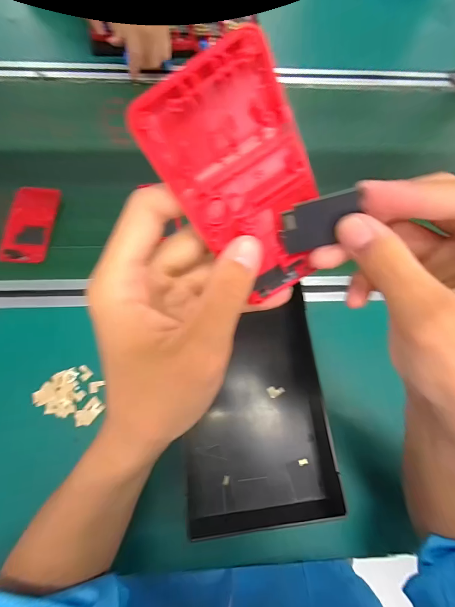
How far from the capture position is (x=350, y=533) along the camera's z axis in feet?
1.177

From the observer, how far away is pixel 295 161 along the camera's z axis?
0.143 meters

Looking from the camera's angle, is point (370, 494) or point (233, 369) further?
point (233, 369)

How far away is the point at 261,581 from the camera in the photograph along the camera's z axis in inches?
14.03

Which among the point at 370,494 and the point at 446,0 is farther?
the point at 446,0

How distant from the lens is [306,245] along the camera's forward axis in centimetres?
16.5

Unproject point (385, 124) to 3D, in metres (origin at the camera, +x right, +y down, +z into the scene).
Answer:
(0.370, -0.417, 0.712)

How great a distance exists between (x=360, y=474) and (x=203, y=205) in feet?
1.268

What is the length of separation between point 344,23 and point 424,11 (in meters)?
0.200

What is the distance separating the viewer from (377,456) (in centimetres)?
37.0

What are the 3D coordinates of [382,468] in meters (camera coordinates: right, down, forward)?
(0.185, 0.197, 0.364)

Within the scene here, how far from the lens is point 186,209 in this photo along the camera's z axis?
0.145m

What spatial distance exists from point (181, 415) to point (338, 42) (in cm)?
116.3

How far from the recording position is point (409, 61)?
0.838m

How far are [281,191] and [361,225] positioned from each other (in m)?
0.042

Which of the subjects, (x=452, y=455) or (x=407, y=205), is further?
(x=452, y=455)

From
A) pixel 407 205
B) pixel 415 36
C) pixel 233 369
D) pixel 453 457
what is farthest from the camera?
pixel 415 36

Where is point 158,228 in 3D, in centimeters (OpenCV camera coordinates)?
(-3.4, -3.7, 15.0)

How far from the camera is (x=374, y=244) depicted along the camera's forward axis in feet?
0.482

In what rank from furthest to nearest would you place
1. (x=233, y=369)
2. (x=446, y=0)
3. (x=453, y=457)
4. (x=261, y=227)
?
(x=446, y=0), (x=233, y=369), (x=453, y=457), (x=261, y=227)

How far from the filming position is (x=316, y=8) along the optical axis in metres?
0.853

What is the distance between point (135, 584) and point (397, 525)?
0.342m

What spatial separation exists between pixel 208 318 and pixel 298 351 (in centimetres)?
27.1
